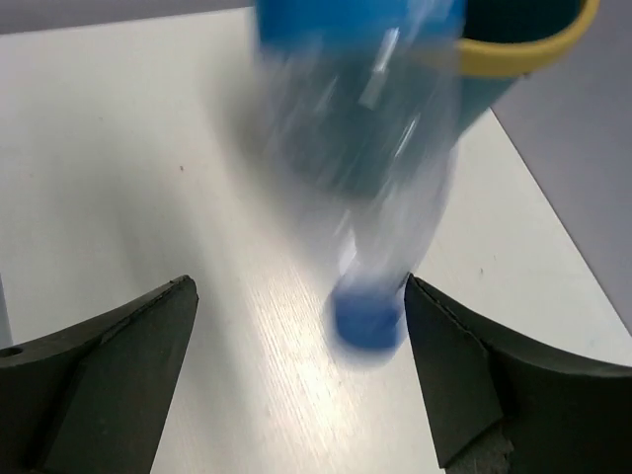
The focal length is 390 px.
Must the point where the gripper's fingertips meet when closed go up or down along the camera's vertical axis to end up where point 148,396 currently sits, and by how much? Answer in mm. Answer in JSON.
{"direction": "down", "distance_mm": 26}

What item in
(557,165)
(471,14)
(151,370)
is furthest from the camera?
(557,165)

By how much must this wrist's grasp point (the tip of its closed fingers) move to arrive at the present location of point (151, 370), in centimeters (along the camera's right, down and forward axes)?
(-4.0, 2.0, -4.1)

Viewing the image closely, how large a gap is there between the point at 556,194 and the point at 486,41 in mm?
270

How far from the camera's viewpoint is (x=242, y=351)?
0.416 meters

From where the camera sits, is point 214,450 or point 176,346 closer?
point 176,346

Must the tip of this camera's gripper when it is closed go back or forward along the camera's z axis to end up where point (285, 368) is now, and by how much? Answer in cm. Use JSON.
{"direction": "forward", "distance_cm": 26.9}

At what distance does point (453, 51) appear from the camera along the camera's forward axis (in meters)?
0.256

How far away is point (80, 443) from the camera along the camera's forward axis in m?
0.077

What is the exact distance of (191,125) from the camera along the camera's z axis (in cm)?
50.0

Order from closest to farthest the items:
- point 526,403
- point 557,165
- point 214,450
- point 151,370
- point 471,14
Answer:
point 526,403, point 151,370, point 214,450, point 471,14, point 557,165

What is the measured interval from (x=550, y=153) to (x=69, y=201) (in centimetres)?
63.6

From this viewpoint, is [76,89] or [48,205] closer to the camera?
[48,205]

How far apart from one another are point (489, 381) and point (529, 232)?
1.794 ft

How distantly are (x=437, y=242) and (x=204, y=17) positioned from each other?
0.472 meters

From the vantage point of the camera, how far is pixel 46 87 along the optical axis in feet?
1.574

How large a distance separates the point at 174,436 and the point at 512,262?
0.464 meters

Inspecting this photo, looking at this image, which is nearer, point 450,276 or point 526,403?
point 526,403

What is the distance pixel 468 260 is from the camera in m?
0.513

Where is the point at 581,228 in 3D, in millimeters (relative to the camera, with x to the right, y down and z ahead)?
(378, -21, 547)

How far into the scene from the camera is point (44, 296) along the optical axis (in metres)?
0.396

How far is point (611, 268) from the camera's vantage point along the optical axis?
524 millimetres

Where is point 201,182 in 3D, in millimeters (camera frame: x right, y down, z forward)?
(-141, -75, 476)

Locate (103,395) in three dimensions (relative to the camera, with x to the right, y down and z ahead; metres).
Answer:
(-0.047, 0.034, 0.085)

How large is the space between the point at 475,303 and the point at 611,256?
20.9cm

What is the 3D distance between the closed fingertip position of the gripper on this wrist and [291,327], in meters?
0.298

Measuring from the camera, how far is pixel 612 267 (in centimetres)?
52.3
